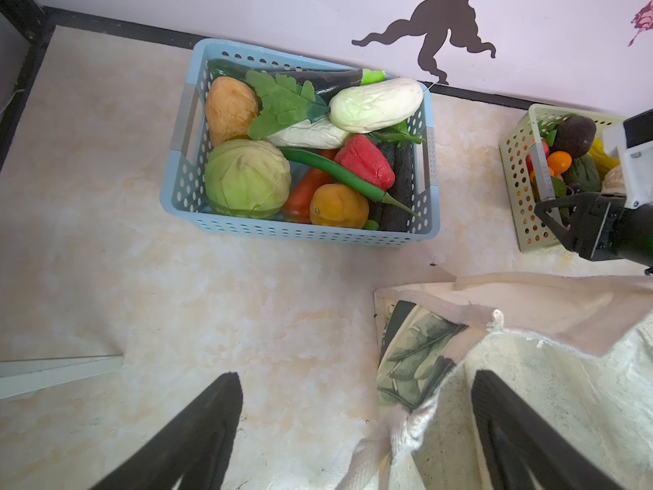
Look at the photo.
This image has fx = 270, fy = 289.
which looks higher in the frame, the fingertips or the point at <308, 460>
the fingertips
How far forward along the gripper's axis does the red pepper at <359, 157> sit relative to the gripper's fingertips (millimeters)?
275 millimeters
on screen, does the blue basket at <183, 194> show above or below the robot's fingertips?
above
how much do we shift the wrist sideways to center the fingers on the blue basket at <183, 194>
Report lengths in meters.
0.178 meters left
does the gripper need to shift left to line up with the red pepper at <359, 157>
no
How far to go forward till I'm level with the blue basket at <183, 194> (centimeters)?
21.5 centimeters
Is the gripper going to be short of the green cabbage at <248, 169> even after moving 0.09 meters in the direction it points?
yes
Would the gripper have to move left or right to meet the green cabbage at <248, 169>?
left
